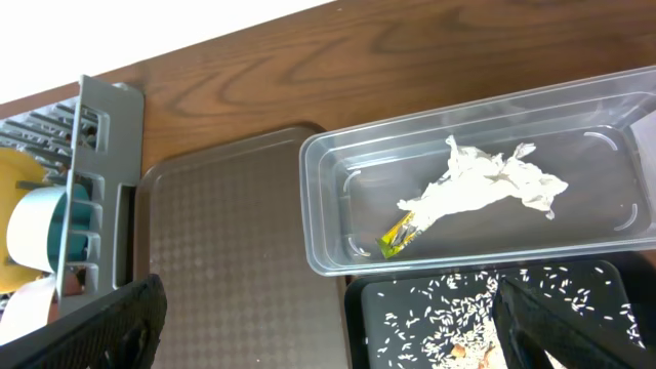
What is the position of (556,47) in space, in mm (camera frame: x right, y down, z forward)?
(259, -152, 368)

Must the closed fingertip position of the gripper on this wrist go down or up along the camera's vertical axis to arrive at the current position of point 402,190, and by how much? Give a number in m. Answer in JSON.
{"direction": "up", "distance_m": 0.027}

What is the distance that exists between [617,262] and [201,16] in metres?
0.584

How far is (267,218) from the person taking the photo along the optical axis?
1.412 feet

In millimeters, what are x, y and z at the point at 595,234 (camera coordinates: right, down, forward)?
(260, 49, 316)

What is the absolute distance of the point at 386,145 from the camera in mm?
358

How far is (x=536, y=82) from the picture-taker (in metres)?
0.367

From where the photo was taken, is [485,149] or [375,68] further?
[375,68]

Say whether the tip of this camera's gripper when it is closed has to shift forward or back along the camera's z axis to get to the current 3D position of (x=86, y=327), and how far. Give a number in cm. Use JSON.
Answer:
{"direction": "back", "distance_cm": 3.0}

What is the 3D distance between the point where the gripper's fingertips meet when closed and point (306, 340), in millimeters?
323

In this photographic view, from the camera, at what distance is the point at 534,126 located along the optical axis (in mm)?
343

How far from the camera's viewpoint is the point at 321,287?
15.36 inches

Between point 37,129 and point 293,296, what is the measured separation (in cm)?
46.7

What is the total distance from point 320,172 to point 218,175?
190 mm

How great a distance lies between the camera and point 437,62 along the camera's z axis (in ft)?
1.336

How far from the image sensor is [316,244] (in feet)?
0.989

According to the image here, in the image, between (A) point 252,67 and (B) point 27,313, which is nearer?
(B) point 27,313

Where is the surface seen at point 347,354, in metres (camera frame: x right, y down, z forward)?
(0.025, 0.186, 0.360)

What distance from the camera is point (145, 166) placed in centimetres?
51.5

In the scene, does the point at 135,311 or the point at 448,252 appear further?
the point at 448,252

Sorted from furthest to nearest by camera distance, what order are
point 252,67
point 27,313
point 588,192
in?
point 252,67 → point 27,313 → point 588,192

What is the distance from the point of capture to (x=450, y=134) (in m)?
0.349

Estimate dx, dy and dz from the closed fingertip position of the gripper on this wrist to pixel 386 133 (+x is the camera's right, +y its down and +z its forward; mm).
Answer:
(62, -84, 239)

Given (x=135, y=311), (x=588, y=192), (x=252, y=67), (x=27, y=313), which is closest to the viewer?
(x=135, y=311)

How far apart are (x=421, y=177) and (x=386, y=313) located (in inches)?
6.06

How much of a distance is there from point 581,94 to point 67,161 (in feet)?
2.120

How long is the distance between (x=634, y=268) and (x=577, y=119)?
0.147m
